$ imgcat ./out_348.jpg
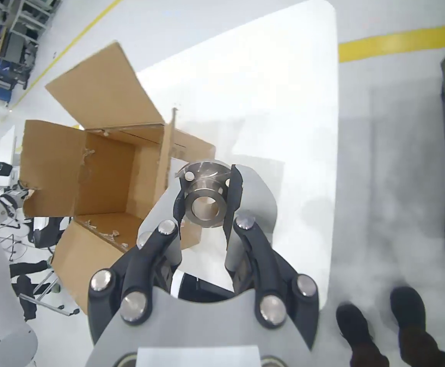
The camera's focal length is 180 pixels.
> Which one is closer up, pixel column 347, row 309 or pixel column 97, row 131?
Pixel column 97, row 131.
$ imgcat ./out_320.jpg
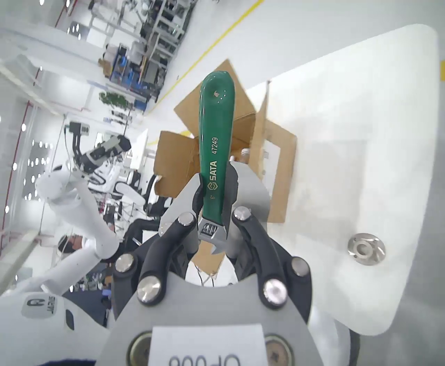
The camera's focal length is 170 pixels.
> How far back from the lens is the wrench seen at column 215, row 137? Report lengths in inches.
4.2 in.
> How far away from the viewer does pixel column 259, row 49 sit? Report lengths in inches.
63.5 in.
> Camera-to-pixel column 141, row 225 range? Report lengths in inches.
86.7 in.
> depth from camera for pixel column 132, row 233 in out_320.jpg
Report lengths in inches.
81.1 in.
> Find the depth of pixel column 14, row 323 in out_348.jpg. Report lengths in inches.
13.7 in.
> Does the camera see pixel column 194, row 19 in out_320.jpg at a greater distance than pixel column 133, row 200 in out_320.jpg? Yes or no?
Yes.
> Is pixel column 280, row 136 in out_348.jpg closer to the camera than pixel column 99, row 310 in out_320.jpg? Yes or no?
Yes.
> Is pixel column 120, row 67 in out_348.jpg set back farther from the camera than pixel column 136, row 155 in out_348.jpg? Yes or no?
No.
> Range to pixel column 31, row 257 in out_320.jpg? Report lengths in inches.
202.6 in.
